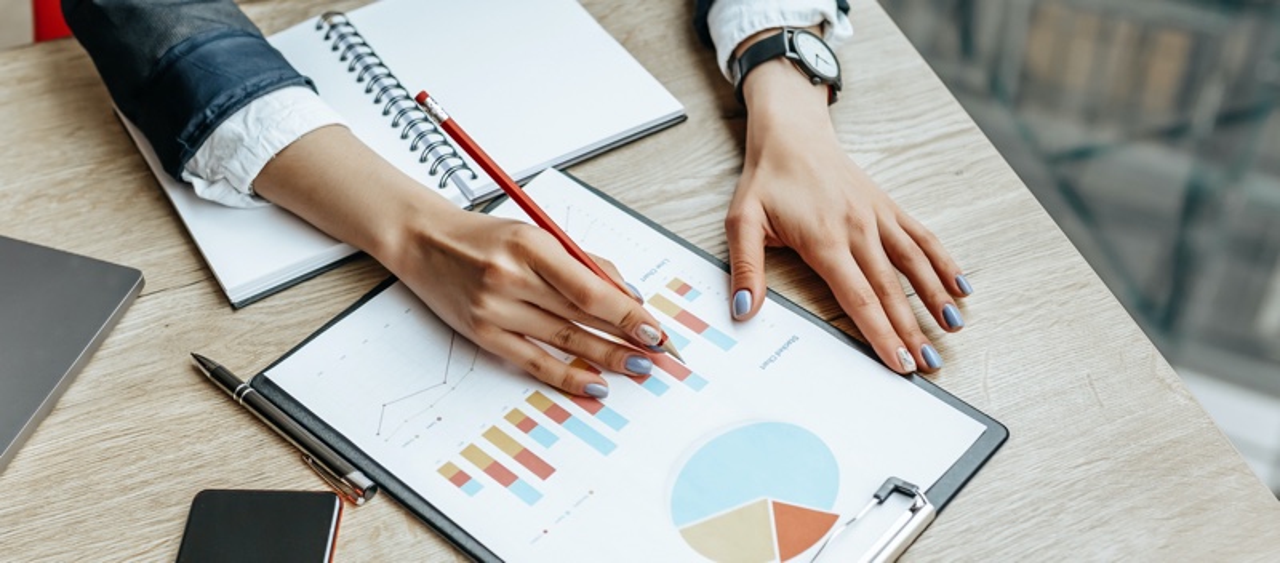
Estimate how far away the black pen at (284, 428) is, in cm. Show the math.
Edges: (190, 354), (371, 499)
Physical span across the line of sight: about 14.9 cm
Span in the image = sqrt((371 - 190)^2 + (499 - 354)^2) = 232 px
Focal length: about 1120 px
Depth = focal length * physical span / span in the image = 1120 * 14.9 / 232 = 71.9 cm
